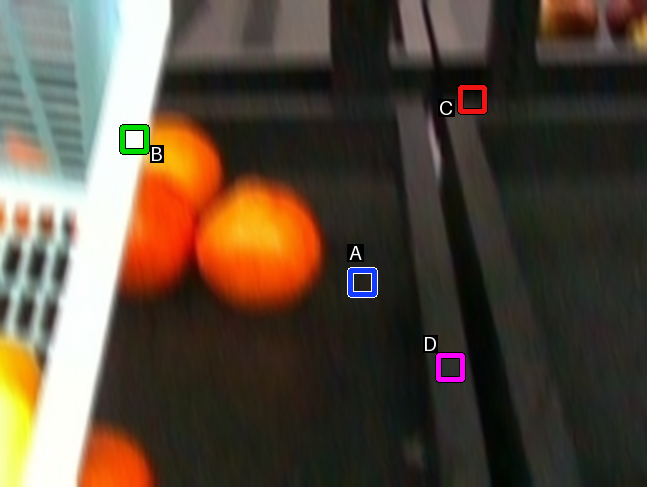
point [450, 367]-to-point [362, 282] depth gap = 16.3 cm.
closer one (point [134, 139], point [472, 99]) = Point [134, 139].
